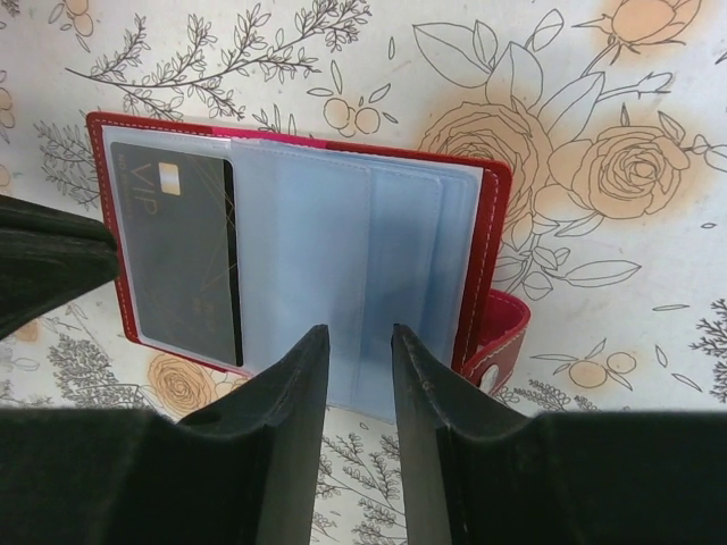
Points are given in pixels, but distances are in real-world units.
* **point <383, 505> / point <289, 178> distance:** 15.3 centimeters
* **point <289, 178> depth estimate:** 14.6 centimeters
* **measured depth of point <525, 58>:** 12.0 centimeters
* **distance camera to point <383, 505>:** 20.4 centimeters
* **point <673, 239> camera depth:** 12.5 centimeters
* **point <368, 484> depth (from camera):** 20.2 centimeters
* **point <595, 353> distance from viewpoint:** 14.5 centimeters
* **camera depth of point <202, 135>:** 15.4 centimeters
